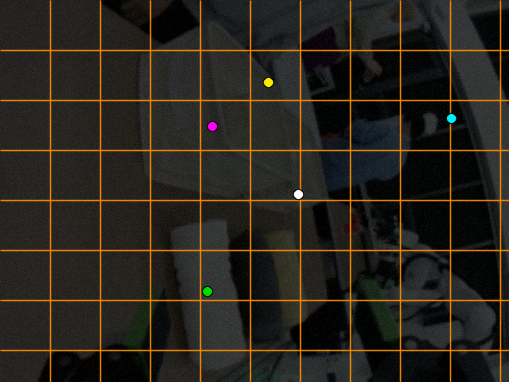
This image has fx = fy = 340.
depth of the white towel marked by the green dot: 0.44 m
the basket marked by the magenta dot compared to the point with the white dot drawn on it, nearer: the basket marked by the magenta dot
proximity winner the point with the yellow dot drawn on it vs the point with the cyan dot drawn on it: the point with the yellow dot drawn on it
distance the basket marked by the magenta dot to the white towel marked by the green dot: 0.22 m
